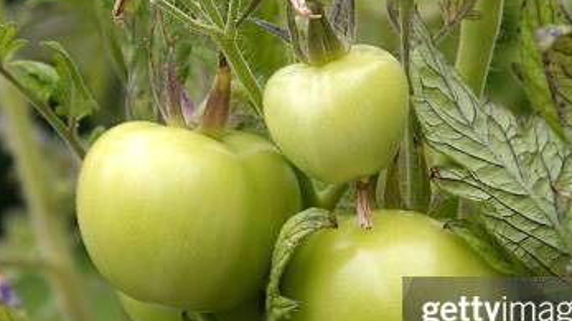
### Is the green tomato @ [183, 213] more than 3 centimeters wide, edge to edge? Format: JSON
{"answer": true}

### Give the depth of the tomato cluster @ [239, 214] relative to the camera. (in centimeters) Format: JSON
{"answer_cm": 57.1}

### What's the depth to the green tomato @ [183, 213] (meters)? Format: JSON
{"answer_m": 0.561}

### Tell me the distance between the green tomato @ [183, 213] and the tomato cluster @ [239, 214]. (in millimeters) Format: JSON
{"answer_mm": 19}

